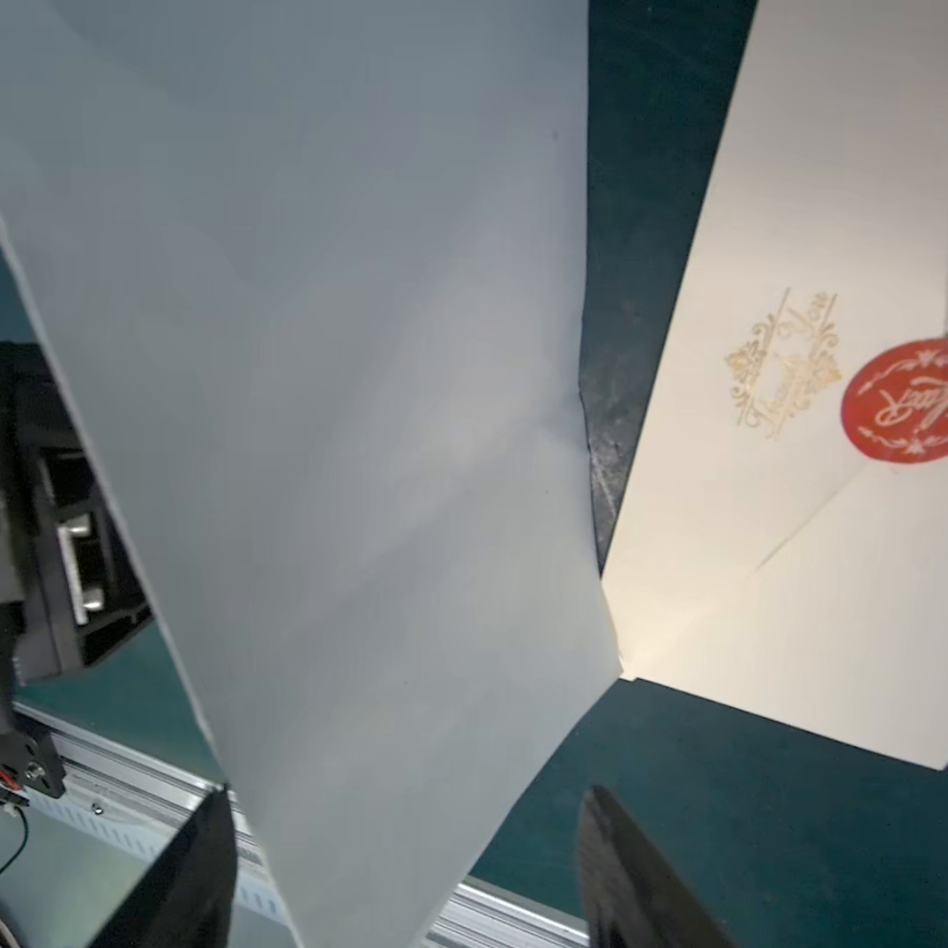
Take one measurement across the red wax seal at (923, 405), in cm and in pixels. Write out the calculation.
Real span ≈ 2.9 cm
Edges: (903, 344), (941, 457)
Span in pixels = √((941 − 903)² + (457 − 344)²) = 119 px
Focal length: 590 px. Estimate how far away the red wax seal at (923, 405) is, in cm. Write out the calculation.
Depth = focal length × real span ÷ span in pixels = 590 × 2.9 ÷ 119 = 14.4 cm
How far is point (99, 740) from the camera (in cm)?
38.5
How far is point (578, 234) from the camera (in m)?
0.148
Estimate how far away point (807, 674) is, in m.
0.185
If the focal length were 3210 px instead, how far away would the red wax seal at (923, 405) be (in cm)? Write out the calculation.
Depth = focal length × real span ÷ span in pixels = 3210 × 2.9 ÷ 119 = 78.2 cm
